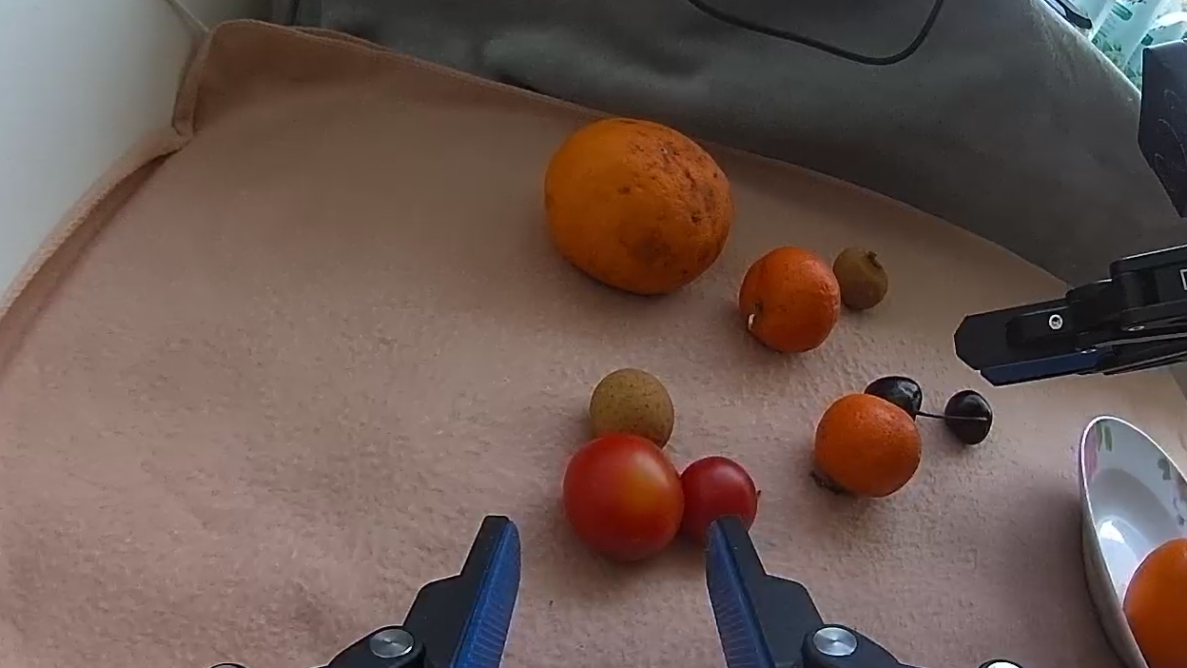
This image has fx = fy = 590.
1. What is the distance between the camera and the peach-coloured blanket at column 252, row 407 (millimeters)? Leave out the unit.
144
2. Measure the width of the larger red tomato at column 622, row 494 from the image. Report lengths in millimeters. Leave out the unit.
30
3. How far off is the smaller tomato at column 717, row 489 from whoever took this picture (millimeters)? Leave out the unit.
156
